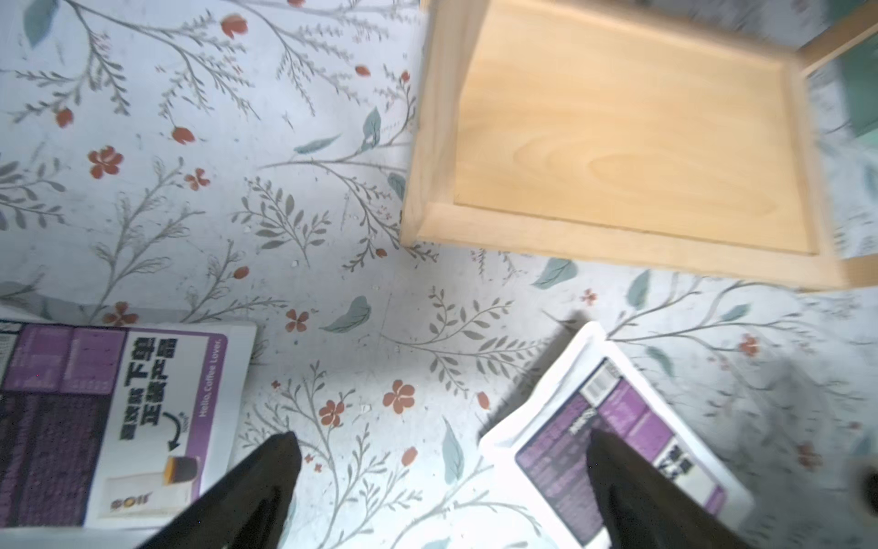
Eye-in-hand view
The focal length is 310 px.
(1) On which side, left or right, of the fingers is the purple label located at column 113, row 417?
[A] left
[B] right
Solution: A
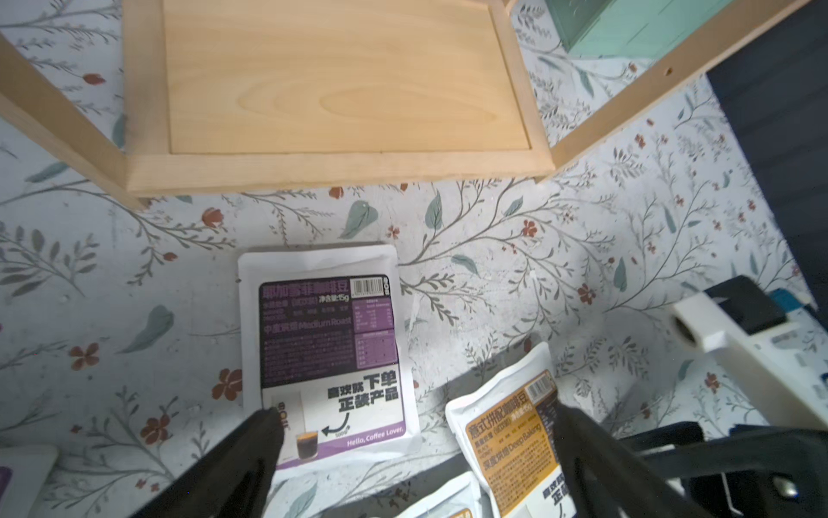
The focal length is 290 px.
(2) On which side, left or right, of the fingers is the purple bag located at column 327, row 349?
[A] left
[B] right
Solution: A
